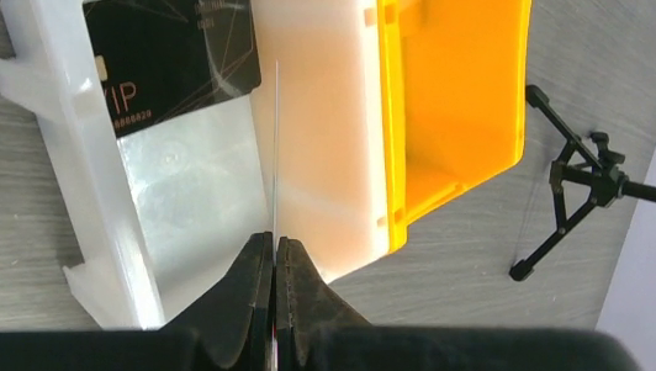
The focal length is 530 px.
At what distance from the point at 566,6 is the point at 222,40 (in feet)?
1.248

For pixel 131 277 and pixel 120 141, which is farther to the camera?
pixel 120 141

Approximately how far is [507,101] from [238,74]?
15.8 centimetres

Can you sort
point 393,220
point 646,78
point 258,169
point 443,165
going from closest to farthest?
point 393,220 → point 258,169 → point 443,165 → point 646,78

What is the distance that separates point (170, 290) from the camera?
0.857ft

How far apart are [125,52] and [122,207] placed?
0.072m

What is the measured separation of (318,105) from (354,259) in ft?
0.249

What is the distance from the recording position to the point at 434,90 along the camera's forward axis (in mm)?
333

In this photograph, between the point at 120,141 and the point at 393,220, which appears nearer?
the point at 120,141

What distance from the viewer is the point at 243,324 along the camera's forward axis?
8.1 cm

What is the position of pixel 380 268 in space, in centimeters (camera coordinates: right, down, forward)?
(3.7, 5.9, 39.0)

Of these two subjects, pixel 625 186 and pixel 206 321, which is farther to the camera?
pixel 625 186

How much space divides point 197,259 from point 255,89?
9.1 cm

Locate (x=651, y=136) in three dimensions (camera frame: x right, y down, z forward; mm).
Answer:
(444, -68, 769)

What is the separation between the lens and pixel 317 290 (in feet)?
0.325

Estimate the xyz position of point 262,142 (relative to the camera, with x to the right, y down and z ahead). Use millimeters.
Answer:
(-34, -22, 270)

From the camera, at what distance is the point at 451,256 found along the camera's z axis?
1.509 ft

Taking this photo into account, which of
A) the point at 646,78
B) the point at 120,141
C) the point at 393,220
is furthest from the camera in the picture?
the point at 646,78

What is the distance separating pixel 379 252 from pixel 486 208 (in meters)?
0.263

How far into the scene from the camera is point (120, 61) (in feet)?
0.624

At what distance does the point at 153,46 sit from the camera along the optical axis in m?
0.198

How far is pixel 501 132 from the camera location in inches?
12.41

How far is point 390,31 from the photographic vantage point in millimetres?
207
